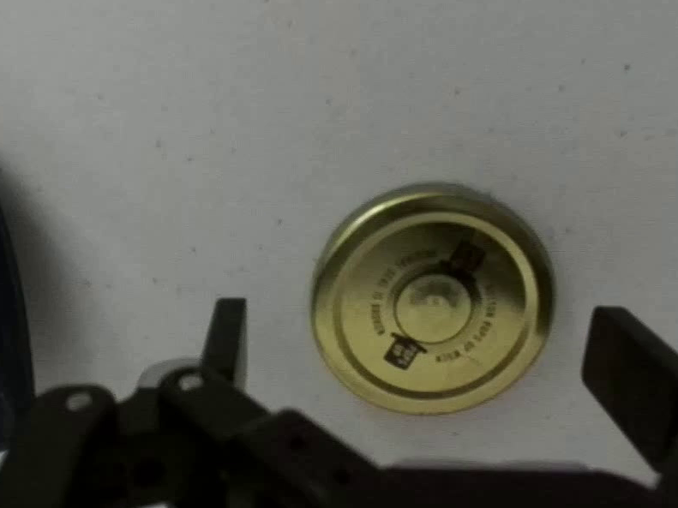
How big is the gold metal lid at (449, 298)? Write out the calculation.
Real size ≈ 6.3 cm
Opposite edges: (313, 298), (552, 298)
Size in the image = 552 − 313 = 239 px
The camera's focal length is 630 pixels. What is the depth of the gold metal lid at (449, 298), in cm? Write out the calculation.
Depth = focal length × real size / size in the image = 630 × 6.3 / 239 = 16.6 cm
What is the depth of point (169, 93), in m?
0.160
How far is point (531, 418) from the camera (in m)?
0.188
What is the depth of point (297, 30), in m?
0.155
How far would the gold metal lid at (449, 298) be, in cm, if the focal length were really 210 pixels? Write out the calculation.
Depth = focal length × real size / size in the image = 210 × 6.3 / 239 = 5.5 cm
